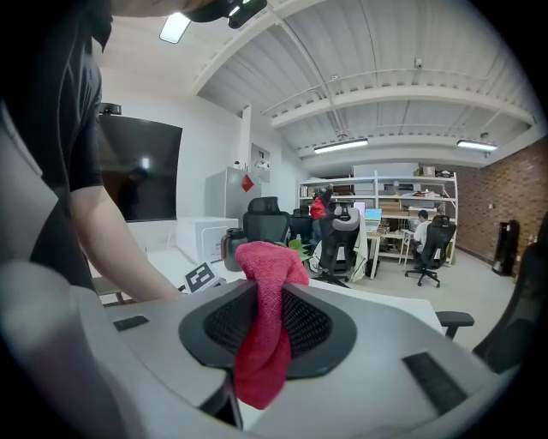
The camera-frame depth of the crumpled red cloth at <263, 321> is 0.1 metres.
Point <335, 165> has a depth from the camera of 3.4 metres.
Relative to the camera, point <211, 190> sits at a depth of 1.4 metres.
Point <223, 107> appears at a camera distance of 1.7 metres.
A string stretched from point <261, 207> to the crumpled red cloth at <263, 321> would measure 1.2 metres.
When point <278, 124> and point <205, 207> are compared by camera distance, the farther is point <278, 124>.
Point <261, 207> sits 1.3 metres from the camera.
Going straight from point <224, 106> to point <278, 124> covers 1.0 metres.
